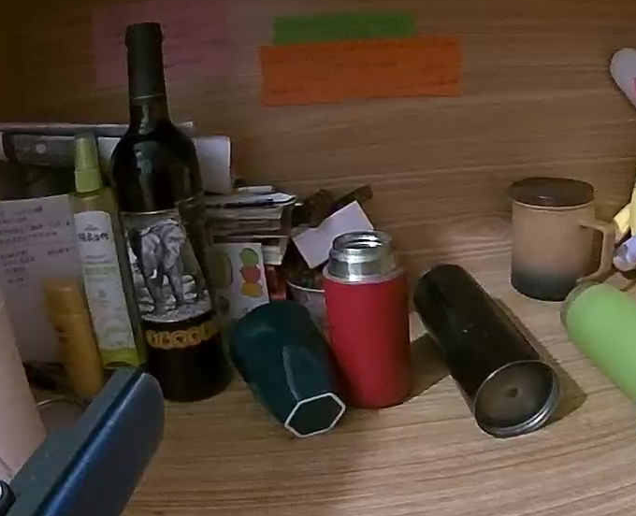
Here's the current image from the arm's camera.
> How far away does the spot at [323, 133] sit from the point where this was shot?
About 58.3 centimeters.
> What distance is the spot at [357, 467] from the camera at?
About 36.2 centimeters.
> I want to know how far the spot at [323, 133] is from the spot at [573, 413].
About 36.6 centimeters.
